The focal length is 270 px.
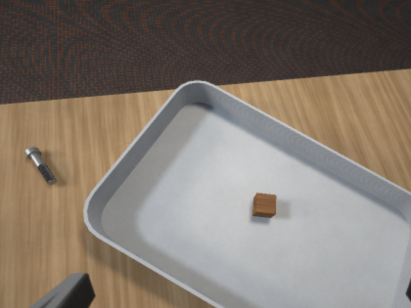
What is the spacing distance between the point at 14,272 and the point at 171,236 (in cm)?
13.5

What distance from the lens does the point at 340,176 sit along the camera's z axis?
0.944 ft

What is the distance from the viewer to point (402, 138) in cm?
31.6

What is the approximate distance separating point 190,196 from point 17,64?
110.9 cm

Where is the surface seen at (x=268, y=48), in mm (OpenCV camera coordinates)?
(287, -467, 1182)

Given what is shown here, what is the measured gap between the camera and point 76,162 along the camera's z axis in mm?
294

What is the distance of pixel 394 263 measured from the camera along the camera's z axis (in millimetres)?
249

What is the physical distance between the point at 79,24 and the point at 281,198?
1213 mm

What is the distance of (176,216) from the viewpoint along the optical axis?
268 millimetres

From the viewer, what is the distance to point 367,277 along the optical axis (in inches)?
9.59

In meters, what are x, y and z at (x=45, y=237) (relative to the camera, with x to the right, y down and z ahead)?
(-0.144, 0.078, 0.263)

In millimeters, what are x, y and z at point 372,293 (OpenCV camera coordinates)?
(168, 140, 237)

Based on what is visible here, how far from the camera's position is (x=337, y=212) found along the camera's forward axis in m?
0.271

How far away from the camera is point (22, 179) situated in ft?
0.937

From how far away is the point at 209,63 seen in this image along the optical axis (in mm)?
1134
